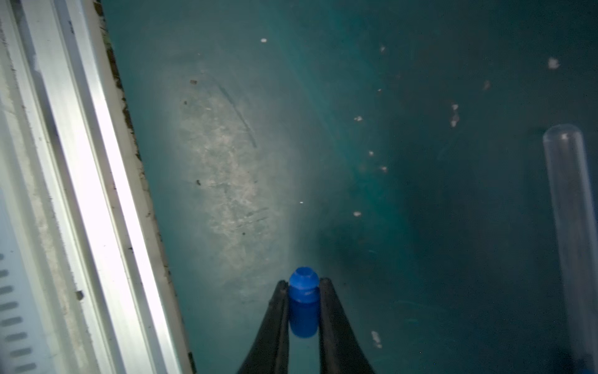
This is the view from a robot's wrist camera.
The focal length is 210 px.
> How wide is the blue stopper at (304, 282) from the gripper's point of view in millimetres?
12
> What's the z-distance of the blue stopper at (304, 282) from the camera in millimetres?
84
